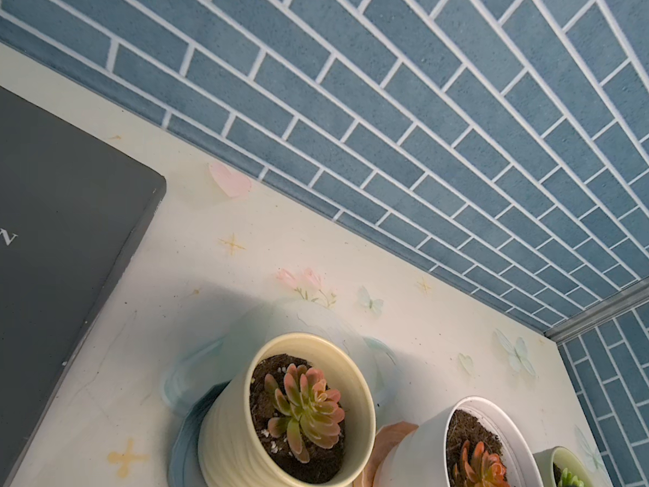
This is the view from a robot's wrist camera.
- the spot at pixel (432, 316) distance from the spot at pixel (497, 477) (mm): 310
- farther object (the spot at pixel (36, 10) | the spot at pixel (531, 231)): spot at pixel (531, 231)
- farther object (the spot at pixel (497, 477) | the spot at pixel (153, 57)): spot at pixel (153, 57)
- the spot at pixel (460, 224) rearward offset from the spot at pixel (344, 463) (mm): 344
